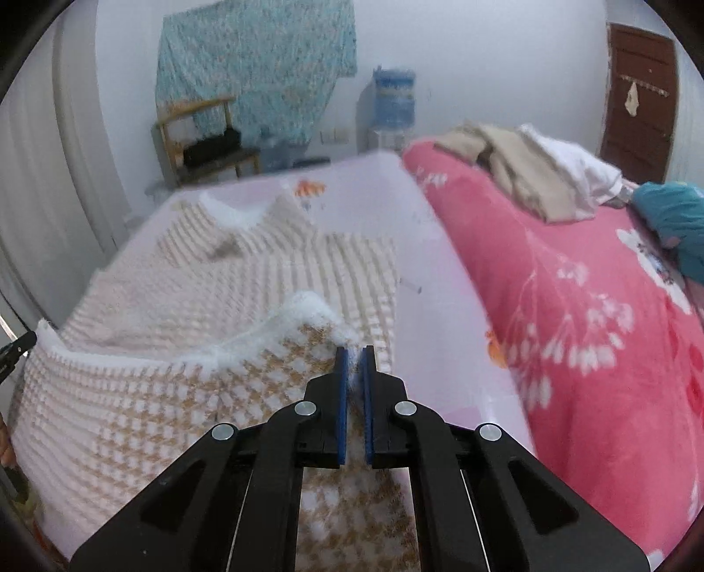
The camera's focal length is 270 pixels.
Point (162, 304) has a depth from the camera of 0.220 m.
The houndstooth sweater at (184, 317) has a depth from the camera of 0.213 m.
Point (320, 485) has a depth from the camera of 0.124 m.
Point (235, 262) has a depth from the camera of 0.266 m.
